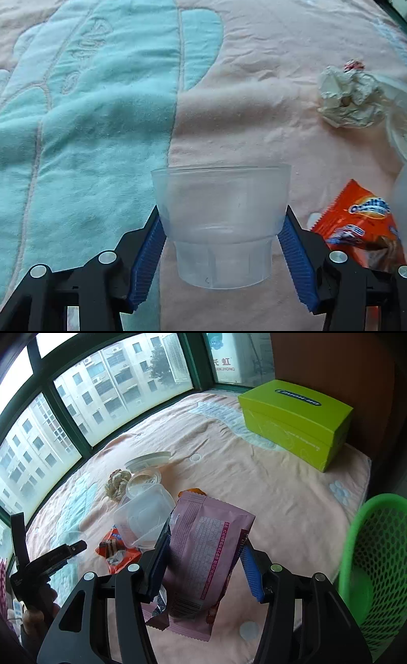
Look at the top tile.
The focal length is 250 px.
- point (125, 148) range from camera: 14.6cm
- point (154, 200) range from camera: 13.8cm
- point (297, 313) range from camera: 12.4cm
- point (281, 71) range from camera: 20.5cm
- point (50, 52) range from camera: 16.5cm
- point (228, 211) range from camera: 9.3cm
